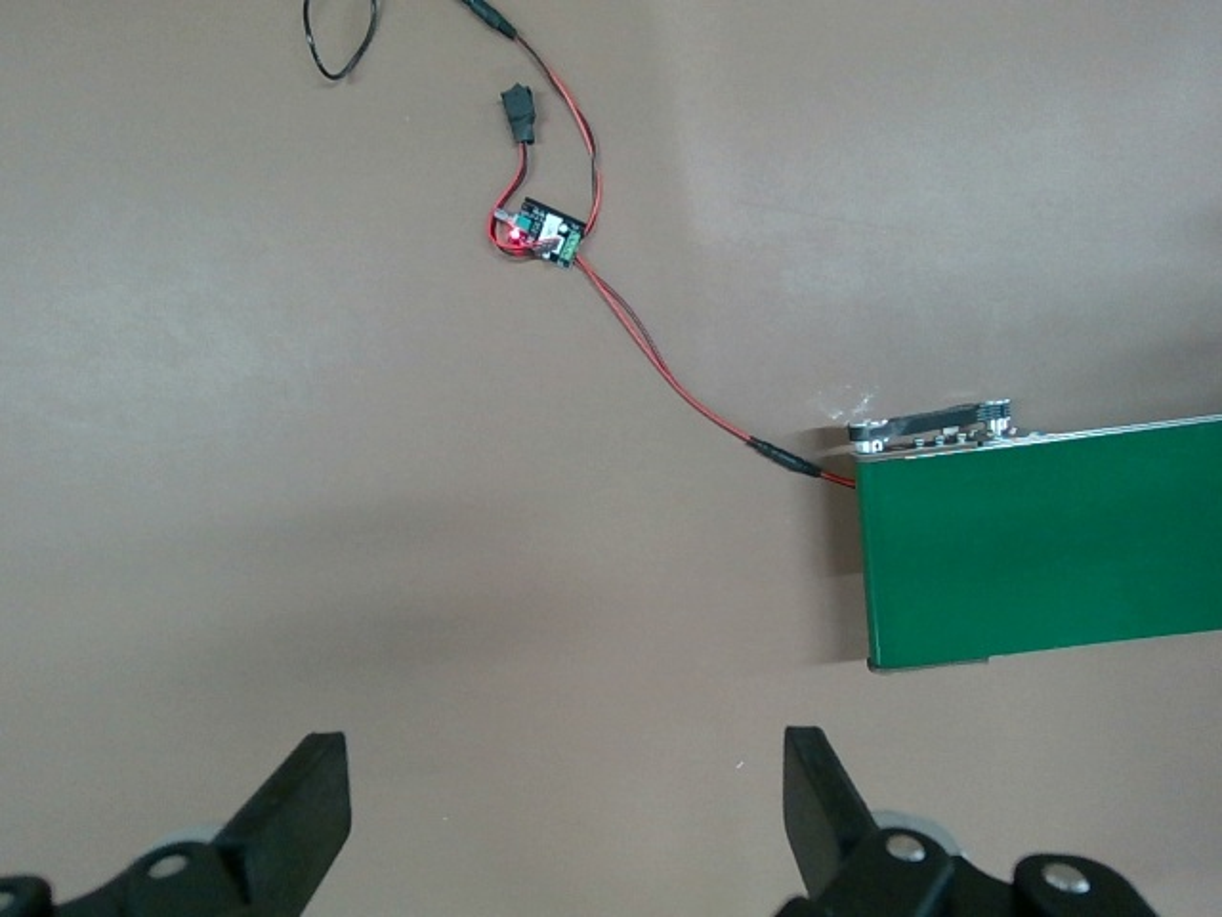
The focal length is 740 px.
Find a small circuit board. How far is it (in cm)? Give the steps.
Location: (548, 230)
Edges: (513, 217), (577, 247)
Apparent size = √((577 − 513)² + (247 − 217)²) = 71 px
True size ≈ 5.1 cm
Depth = focal length × true size ÷ apparent size = 740 × 5.1 ÷ 71 = 53.2 cm
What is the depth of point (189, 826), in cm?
62.2
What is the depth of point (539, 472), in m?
0.573
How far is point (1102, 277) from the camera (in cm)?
54.5
